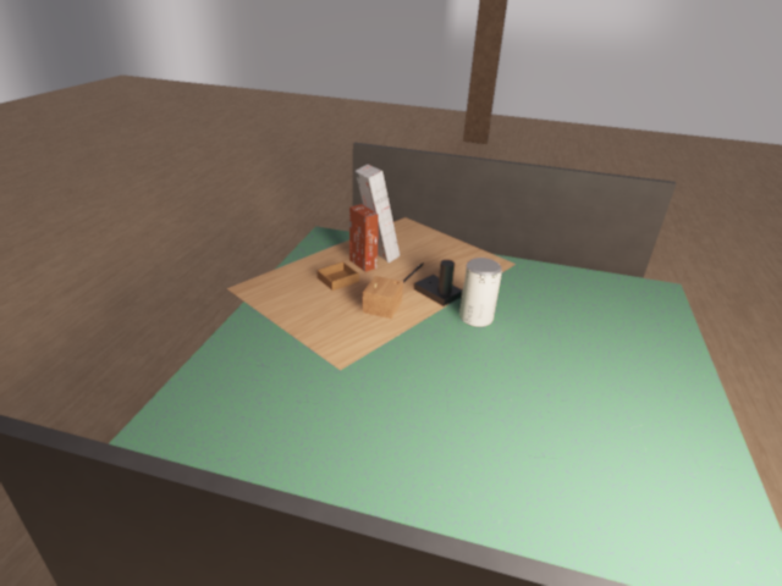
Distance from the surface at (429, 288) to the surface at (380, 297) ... 0.135 m
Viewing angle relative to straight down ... 58°
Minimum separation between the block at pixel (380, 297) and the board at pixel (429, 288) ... 0.052 m
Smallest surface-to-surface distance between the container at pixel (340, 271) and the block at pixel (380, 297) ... 0.065 m
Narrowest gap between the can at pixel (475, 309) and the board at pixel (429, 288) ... 0.036 m
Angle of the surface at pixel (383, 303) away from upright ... 1°
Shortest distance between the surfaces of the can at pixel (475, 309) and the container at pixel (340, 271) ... 0.237 m
